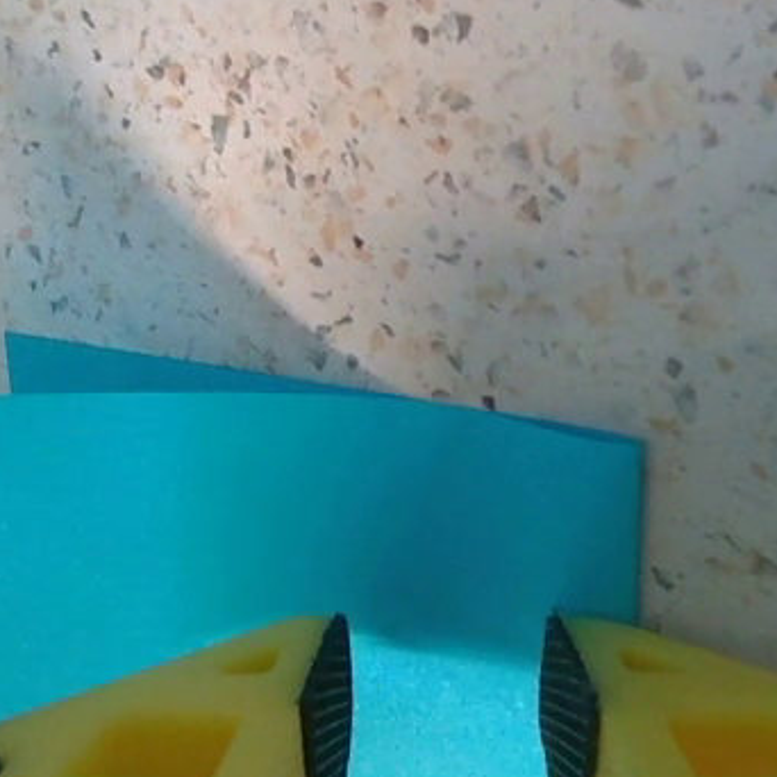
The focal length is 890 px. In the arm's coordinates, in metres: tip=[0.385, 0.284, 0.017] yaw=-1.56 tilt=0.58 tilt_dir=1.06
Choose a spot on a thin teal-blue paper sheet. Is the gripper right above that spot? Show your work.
Thin teal-blue paper sheet: at (382, 523)
Going straight down, the gripper lands at: (465, 643)
Gap right in the image ~ -0.009 m
Gap up in the image ~ 0.012 m
Image right, in the arm's axes = (cos(yaw), sin(yaw)) = (cos(-1.56), sin(-1.56)) = (0.011, -1.000)
Image up, in the arm's axes = (-sin(yaw), cos(yaw)) = (1.000, 0.011)
Move = gap right * image right + gap up * image up = -0.009 * (0.011, -1.000) + 0.012 * (1.000, 0.011) = (0.012, 0.009) m
New position = tip + move = (0.385, 0.284) + (0.012, 0.009) = (0.397, 0.293) m
Distance to move = sqrt(0.012**2 + 0.009**2) = 0.015 m
Lined up (within 0.02 m)? 0.015 < 0.02, so yes
